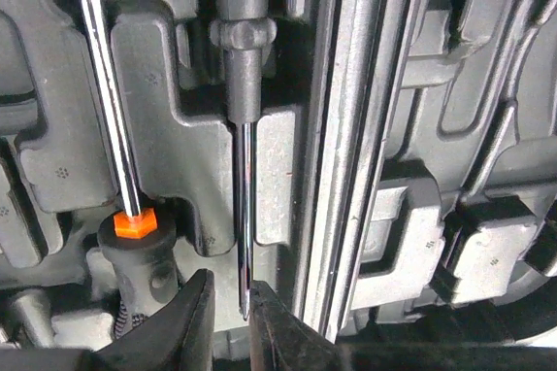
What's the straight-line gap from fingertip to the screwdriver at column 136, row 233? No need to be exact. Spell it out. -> Thirty-nine millimetres
